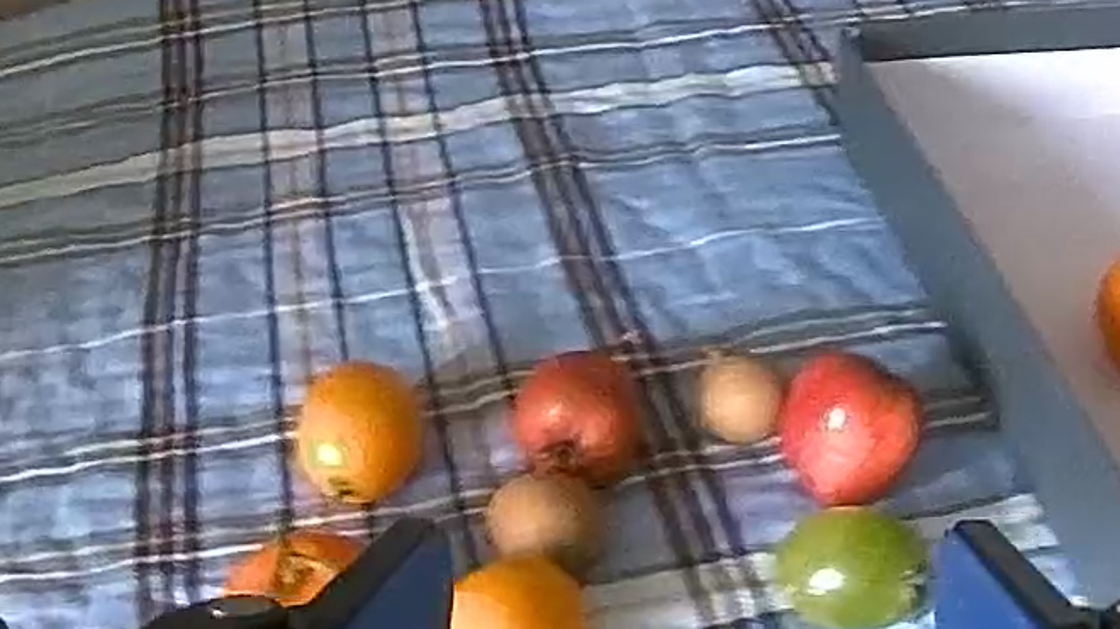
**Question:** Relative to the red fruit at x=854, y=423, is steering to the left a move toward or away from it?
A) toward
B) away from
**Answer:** B) away from

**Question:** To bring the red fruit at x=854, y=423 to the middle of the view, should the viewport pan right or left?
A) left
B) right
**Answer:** B) right

